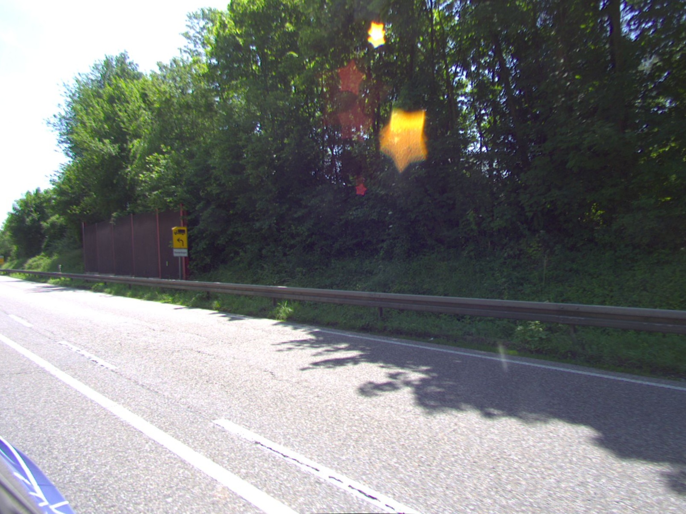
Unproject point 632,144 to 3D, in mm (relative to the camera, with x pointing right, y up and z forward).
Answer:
(6614, 2502, 9468)

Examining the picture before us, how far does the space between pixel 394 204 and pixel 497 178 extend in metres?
3.32

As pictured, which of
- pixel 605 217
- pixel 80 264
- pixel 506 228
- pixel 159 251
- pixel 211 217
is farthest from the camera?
pixel 80 264

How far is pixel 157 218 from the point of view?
22.8 metres

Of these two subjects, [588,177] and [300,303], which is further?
[300,303]

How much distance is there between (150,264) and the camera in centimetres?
2370

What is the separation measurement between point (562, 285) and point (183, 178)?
18361 mm

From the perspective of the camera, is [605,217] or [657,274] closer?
[657,274]

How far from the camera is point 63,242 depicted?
55.4m

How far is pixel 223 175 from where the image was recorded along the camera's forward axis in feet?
59.7

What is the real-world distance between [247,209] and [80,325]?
1196 centimetres

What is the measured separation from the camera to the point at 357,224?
15.6 m

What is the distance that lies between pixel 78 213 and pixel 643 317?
43628mm

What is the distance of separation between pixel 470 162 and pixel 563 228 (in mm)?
3152

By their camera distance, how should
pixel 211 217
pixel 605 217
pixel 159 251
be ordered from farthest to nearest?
pixel 159 251, pixel 211 217, pixel 605 217

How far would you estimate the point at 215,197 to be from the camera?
20919 mm

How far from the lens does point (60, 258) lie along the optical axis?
4635 cm

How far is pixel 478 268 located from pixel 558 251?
2052 millimetres

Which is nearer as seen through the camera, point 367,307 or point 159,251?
point 367,307

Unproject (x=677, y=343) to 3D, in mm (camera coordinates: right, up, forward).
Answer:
(4552, -1144, 5616)

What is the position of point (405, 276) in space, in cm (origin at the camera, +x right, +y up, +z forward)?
(186, -55, 1257)

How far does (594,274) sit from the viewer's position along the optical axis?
943 centimetres

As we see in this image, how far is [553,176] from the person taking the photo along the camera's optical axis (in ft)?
34.5
